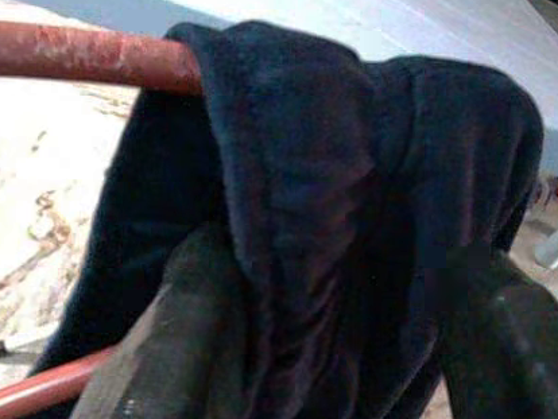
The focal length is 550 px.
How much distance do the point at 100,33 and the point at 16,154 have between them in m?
1.35

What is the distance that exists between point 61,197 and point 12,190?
3.88 inches

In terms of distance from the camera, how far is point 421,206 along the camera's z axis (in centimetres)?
10.7

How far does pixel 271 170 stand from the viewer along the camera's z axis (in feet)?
0.28

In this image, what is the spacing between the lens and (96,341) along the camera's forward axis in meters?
0.11

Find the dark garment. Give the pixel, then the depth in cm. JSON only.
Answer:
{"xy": [348, 232], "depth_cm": 9.6}

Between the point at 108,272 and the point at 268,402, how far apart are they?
0.04 metres

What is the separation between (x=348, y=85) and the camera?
3.55 inches

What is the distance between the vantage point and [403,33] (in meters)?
0.55

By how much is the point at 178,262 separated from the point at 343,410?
6.2 centimetres

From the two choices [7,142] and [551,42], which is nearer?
[551,42]

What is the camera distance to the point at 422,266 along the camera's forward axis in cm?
10.9

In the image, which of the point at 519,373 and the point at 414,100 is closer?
the point at 519,373

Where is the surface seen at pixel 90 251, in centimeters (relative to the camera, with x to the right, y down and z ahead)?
(-3.5, 0.8, 10.3)

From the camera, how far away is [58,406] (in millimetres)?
104

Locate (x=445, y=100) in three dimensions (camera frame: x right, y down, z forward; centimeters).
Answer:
(3.2, -2.1, 10.5)

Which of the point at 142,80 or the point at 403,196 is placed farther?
the point at 403,196

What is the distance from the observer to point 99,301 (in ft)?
0.34
